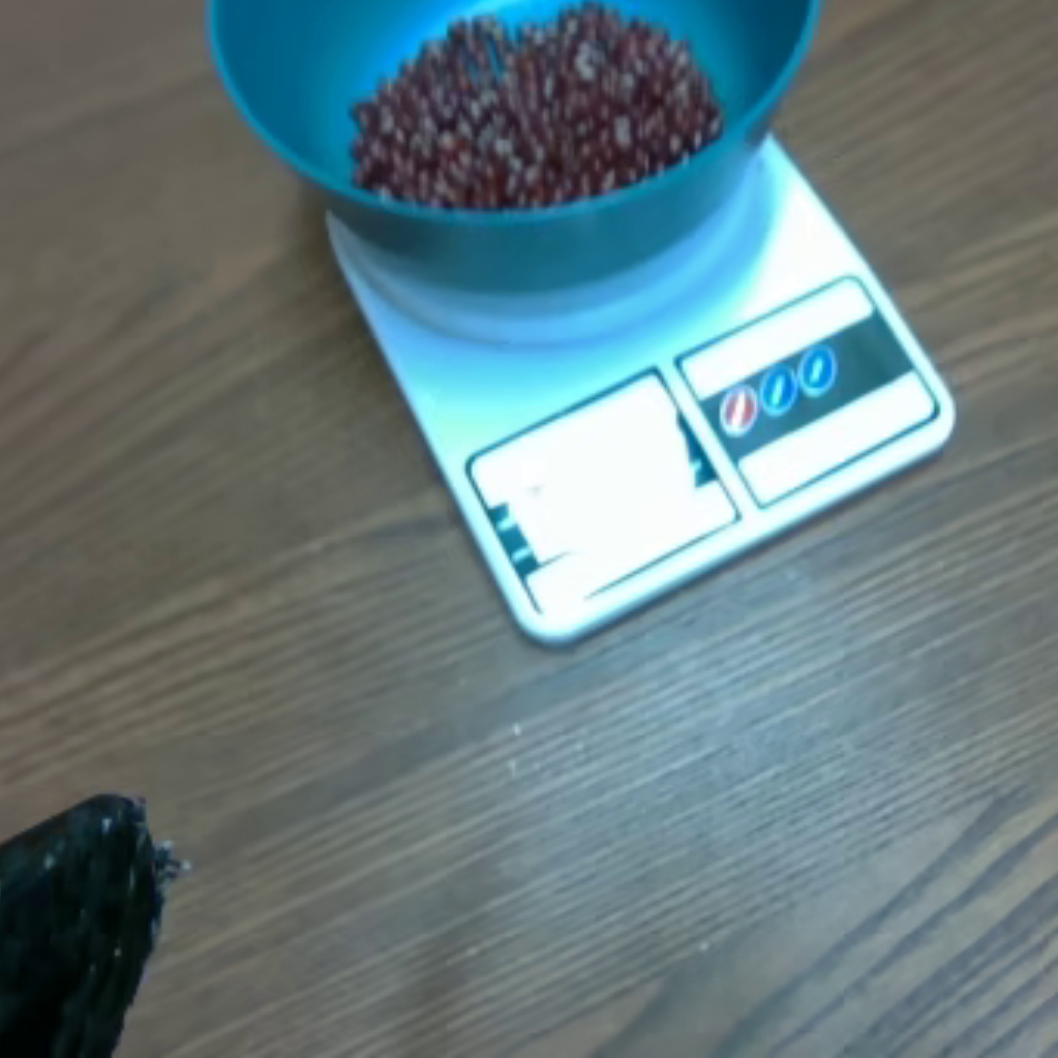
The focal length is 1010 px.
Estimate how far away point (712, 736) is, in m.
0.298
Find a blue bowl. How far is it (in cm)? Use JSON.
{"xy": [330, 7], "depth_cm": 31.8}
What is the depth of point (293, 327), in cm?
35.4
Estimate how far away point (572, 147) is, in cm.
31.5
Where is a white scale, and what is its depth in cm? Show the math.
Pixel: (712, 392)
Edges: (429, 441), (845, 233)
Apparent size = sqrt((845 - 429)**2 + (441 - 233)**2) = 465 px
Real size ~ 15.2 cm
Depth = focal length * real size / apparent size = 1010 * 15.2 / 465 = 33.0 cm
